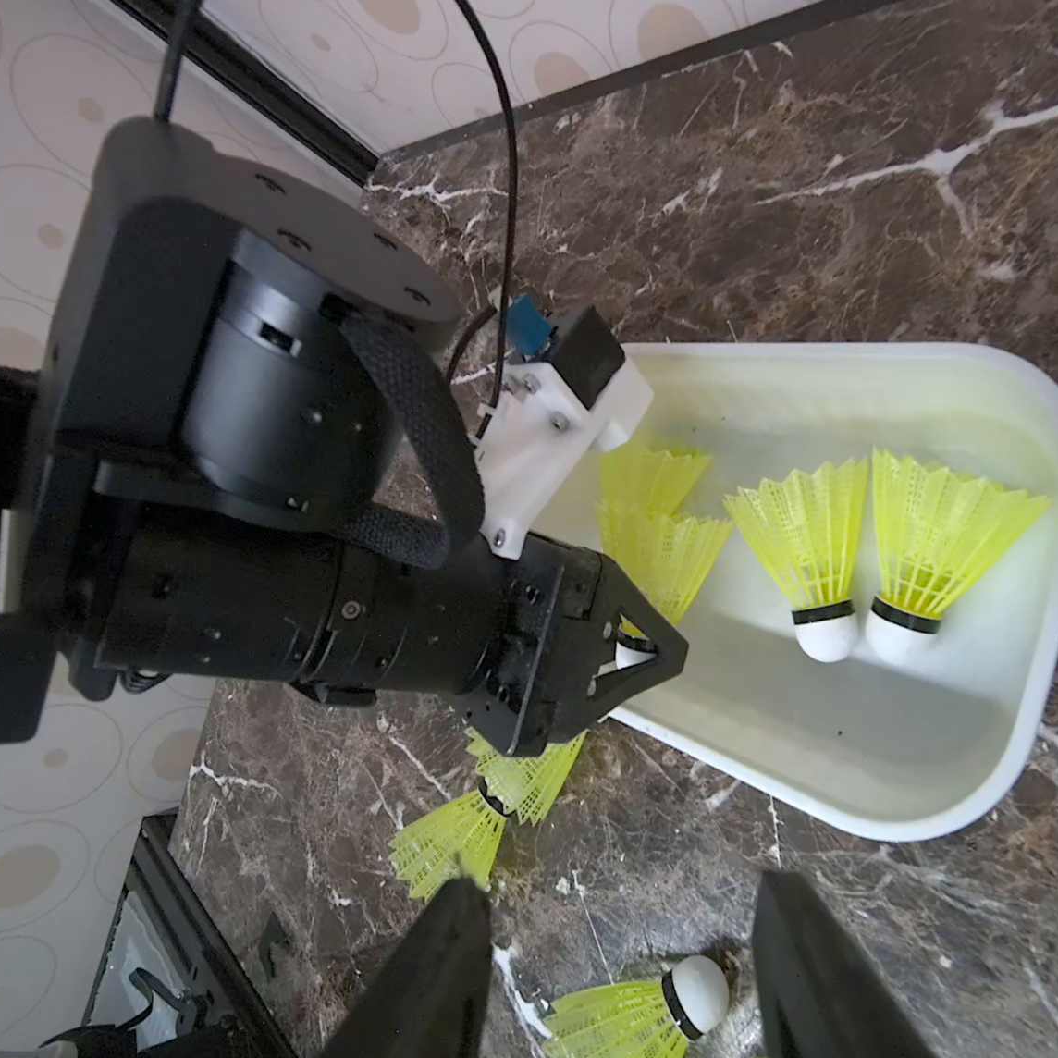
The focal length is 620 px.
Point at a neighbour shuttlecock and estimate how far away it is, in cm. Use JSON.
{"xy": [949, 518], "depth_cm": 22.5}
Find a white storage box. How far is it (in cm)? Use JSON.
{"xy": [887, 749], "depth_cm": 26.4}
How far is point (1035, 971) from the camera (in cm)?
22.4
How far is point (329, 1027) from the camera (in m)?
0.443
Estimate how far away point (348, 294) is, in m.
0.125
